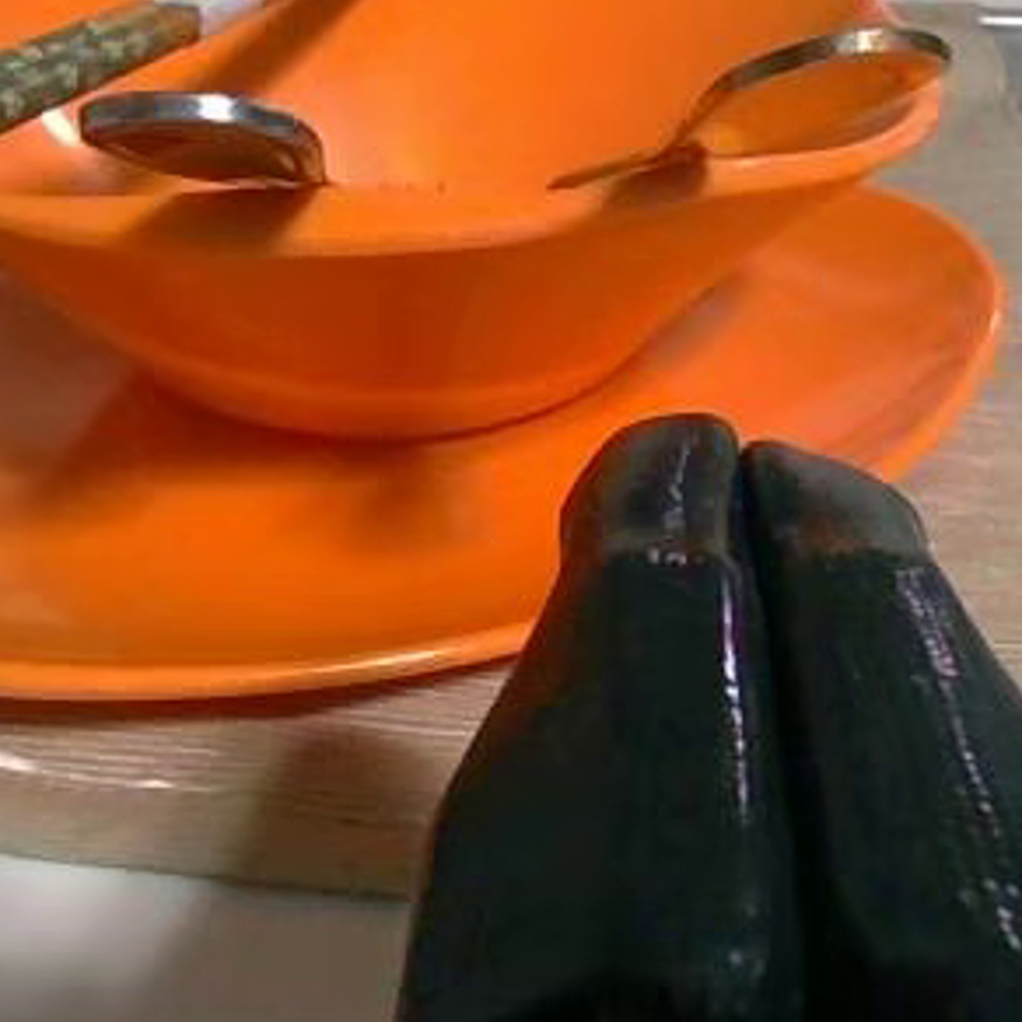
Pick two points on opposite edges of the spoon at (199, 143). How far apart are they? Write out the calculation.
True span ≈ 1.1 cm
Edges: (197, 181), (202, 91)
Span in the image = √((202 - 197)² + (181 - 91)²) = 90 px
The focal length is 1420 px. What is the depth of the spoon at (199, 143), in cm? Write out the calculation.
Distance from the camera = focal length · true span / span in the image = 1420 · 1.1 / 90 = 17.4 cm
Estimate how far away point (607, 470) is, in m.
0.096
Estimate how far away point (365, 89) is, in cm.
31.7
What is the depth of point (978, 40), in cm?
48.4
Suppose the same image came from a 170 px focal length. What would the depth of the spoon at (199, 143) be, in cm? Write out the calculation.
Distance from the camera = focal length · true span / span in the image = 170 · 1.1 / 90 = 2.1 cm
